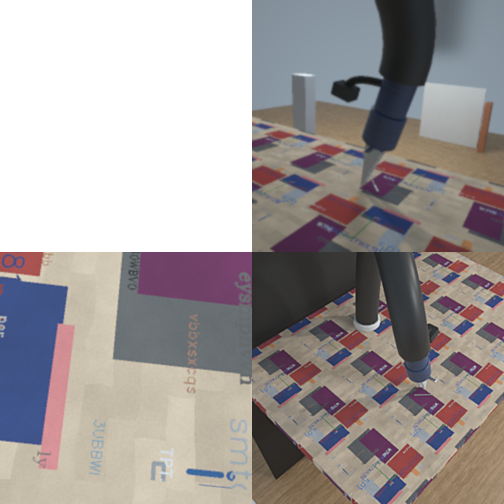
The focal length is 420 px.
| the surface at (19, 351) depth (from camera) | 186 mm |
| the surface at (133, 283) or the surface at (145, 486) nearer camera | the surface at (145, 486) |
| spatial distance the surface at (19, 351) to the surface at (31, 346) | 6 mm |
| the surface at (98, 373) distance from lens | 187 mm |
